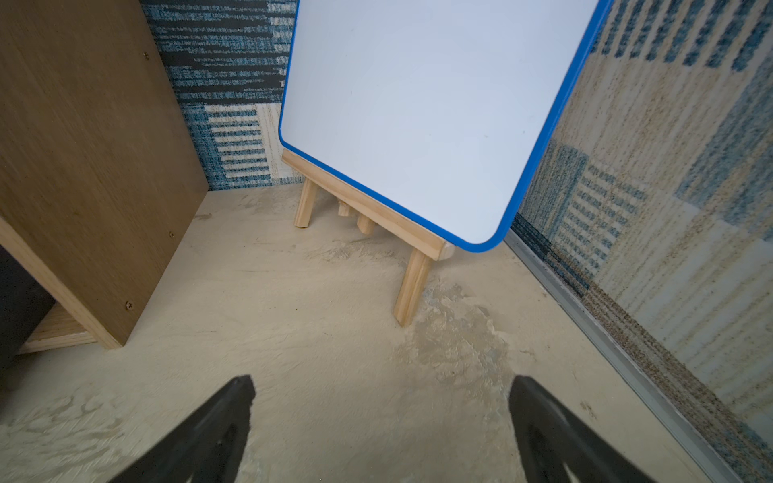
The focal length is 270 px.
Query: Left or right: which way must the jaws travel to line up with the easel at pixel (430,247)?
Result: Right
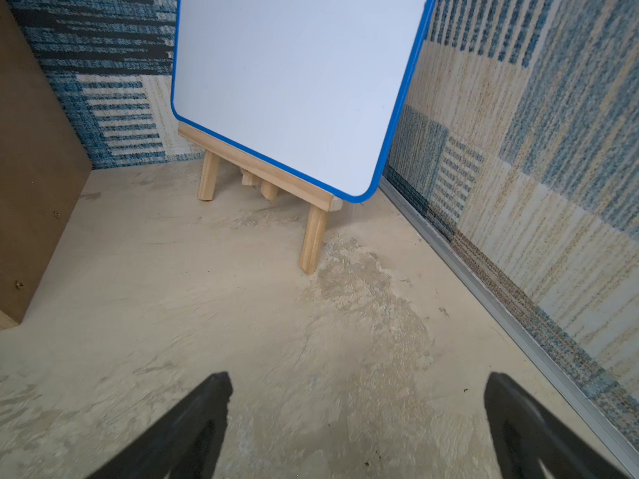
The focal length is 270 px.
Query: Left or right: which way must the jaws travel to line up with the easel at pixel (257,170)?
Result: Left
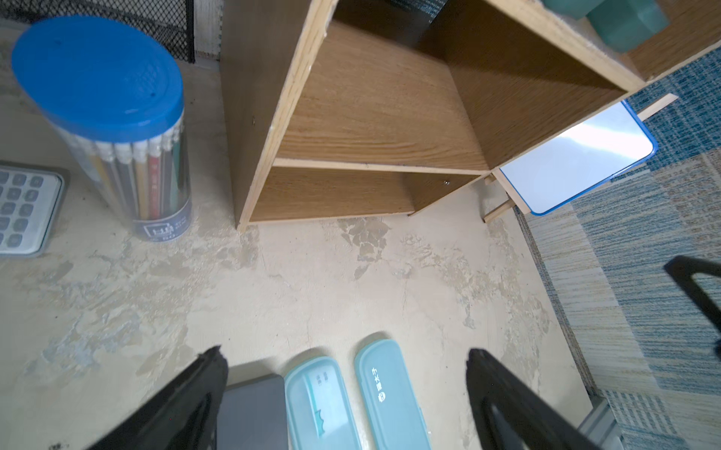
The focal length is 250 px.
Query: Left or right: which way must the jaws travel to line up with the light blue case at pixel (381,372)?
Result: Right
